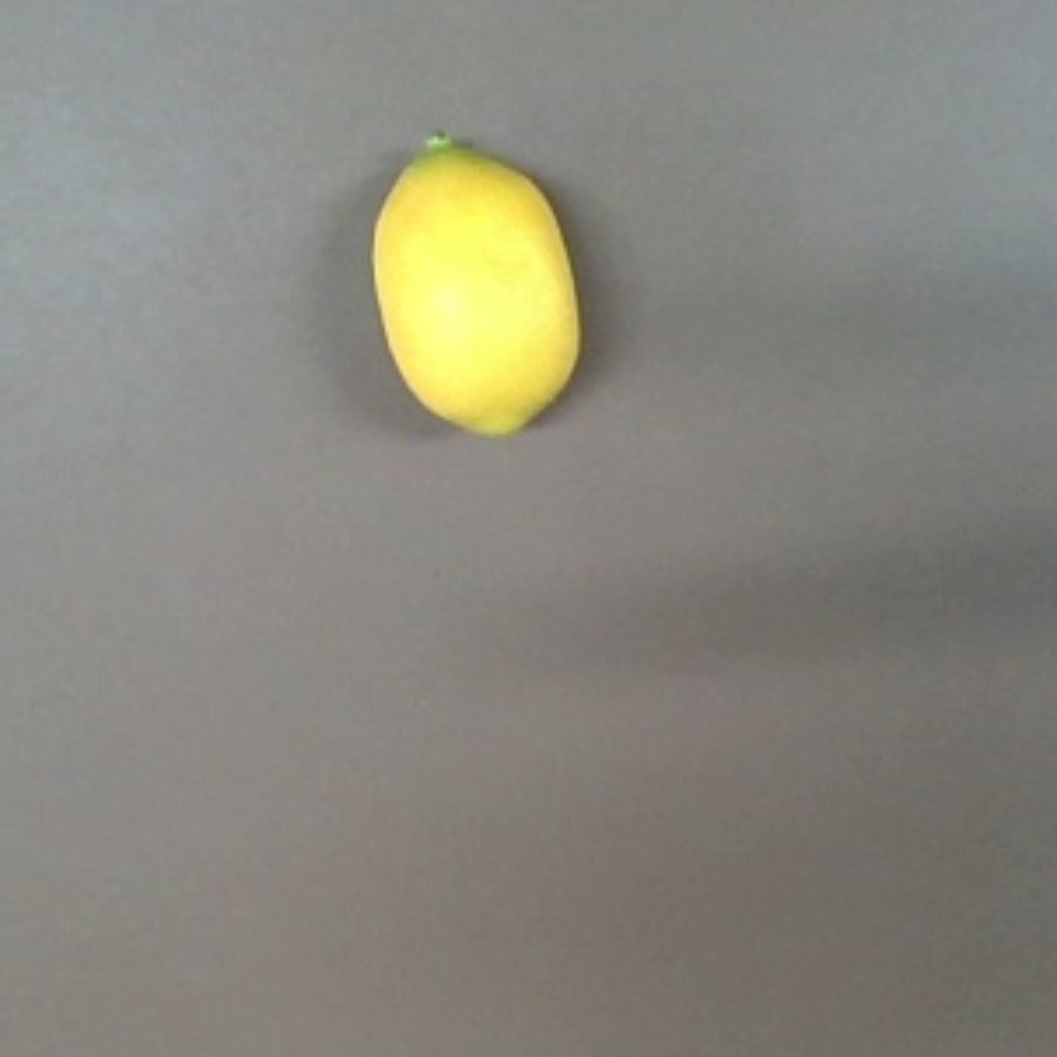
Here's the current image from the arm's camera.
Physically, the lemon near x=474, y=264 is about 94 mm in length.
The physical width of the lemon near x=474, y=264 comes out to 60 mm.
